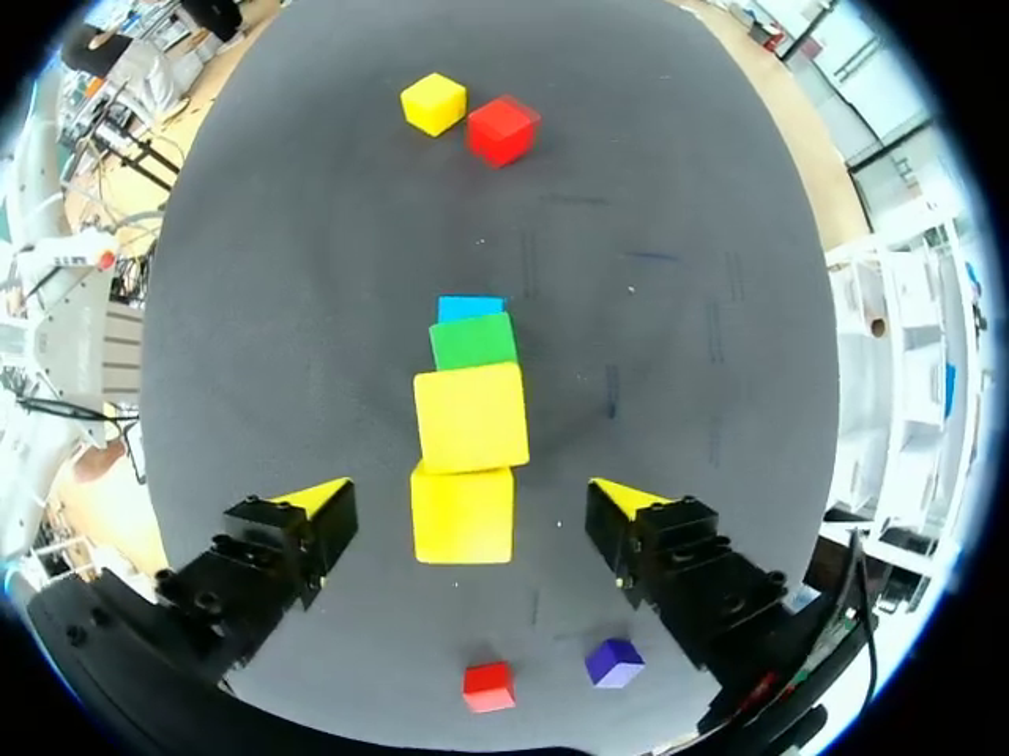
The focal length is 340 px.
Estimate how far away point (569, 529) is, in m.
0.18
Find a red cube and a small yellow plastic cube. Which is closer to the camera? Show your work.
Red cube: at (502, 126), depth: about 15.8 cm
Small yellow plastic cube: at (470, 408), depth: about 9.1 cm
Compare the depths: 9.1 < 15.8
Closer to the camera: small yellow plastic cube
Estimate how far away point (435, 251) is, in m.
0.18
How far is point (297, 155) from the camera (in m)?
0.18
